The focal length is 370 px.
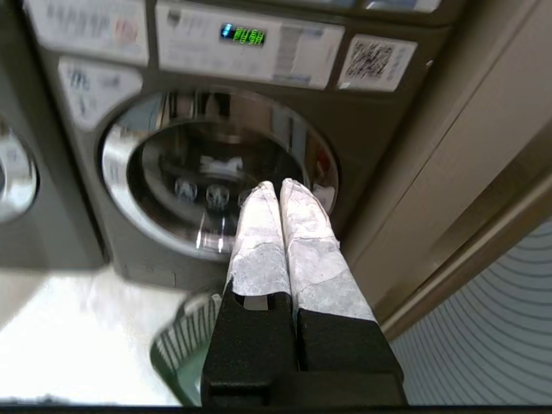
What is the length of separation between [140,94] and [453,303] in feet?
1.884

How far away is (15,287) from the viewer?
1170 mm

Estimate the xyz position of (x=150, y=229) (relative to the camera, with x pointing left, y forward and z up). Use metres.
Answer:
(0.325, 0.955, -0.057)

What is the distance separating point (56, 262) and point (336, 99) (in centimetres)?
102.8

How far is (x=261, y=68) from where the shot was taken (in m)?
0.602

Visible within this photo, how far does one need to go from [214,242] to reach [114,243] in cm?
33.7

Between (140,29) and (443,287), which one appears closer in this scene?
(443,287)

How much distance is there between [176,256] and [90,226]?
271 millimetres

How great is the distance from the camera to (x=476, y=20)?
585 mm

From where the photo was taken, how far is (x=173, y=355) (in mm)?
980

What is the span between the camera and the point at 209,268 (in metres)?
1.120

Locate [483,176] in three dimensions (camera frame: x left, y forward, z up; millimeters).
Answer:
(-416, 777, 61)

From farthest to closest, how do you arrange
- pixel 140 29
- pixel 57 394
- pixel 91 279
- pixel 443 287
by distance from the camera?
pixel 91 279 → pixel 57 394 → pixel 140 29 → pixel 443 287

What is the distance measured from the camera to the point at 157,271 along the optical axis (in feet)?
3.798

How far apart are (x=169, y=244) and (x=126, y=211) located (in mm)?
149

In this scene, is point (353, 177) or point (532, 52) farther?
point (353, 177)

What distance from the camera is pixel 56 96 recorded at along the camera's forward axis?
684mm

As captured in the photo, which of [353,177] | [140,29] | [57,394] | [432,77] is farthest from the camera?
[57,394]

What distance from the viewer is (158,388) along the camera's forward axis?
106.6 cm

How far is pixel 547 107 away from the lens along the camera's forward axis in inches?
25.54

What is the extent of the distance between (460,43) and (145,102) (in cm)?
53.6

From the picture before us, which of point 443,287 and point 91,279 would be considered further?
point 91,279

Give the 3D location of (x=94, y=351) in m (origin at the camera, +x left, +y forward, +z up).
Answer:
(0.554, 1.098, -0.439)
